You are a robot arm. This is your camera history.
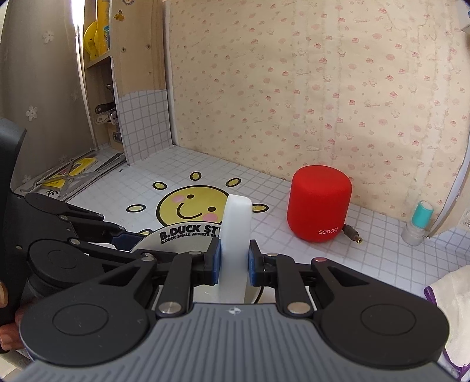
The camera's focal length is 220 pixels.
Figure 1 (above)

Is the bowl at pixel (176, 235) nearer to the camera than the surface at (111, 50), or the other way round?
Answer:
The bowl at pixel (176, 235)
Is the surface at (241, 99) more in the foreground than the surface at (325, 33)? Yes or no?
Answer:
No
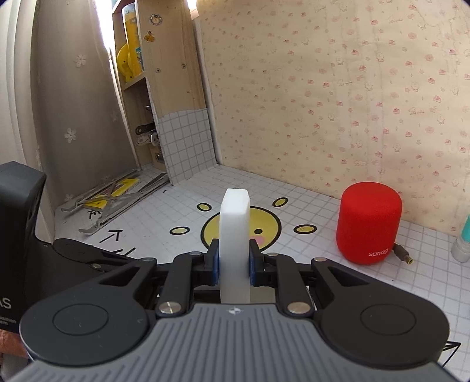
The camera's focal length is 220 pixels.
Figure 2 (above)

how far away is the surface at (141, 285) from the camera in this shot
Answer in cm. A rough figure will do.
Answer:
About 7 cm
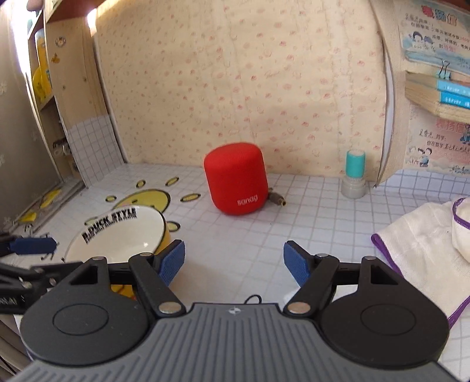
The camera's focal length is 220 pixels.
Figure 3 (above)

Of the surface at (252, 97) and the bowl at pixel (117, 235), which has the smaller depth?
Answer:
The bowl at pixel (117, 235)
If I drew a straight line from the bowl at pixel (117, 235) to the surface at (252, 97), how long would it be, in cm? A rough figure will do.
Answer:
About 28 cm
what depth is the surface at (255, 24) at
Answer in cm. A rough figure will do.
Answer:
About 25 cm
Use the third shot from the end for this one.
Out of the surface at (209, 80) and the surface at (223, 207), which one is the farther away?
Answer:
The surface at (209, 80)
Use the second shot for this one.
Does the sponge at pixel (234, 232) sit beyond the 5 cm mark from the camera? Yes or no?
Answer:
Yes
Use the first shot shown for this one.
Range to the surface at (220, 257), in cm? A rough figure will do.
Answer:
About 11 cm
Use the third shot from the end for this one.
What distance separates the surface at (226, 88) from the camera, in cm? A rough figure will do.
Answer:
About 38 cm
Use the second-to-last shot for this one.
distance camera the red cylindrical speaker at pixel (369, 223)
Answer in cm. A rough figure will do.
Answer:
About 19 cm
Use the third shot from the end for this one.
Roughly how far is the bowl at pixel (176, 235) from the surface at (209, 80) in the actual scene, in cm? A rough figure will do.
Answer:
About 33 cm
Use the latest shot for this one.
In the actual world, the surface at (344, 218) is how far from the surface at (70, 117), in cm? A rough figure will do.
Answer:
About 59 cm
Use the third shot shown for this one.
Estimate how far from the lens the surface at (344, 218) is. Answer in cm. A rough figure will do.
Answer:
About 25 cm
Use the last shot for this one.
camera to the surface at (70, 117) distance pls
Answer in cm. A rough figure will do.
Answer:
About 40 cm
